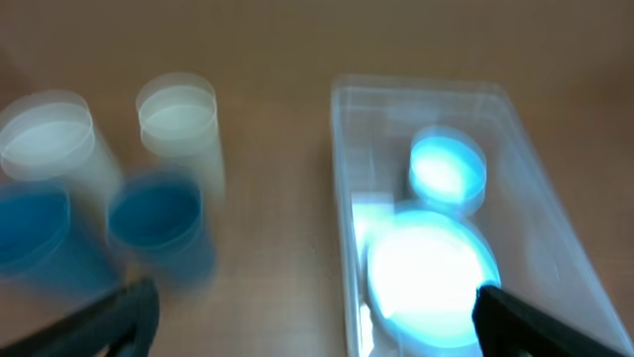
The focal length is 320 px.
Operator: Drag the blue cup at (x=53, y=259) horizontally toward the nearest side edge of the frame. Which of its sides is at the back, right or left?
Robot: right
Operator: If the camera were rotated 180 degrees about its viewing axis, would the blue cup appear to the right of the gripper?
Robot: yes
